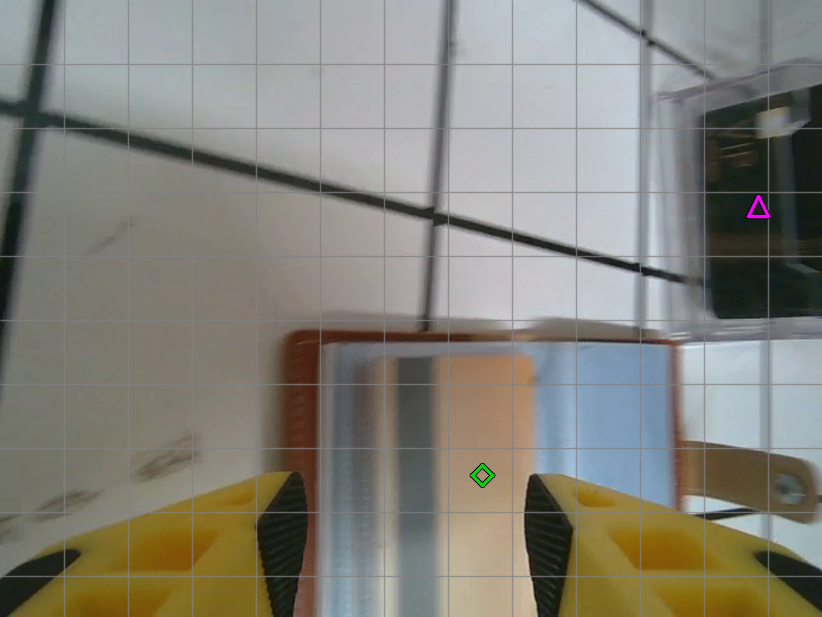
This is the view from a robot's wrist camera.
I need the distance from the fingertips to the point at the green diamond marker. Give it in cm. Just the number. 5.5
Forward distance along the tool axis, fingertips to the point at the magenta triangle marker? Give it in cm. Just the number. 13.3
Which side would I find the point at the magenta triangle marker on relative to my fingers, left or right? right
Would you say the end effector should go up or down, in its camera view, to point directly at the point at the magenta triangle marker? up
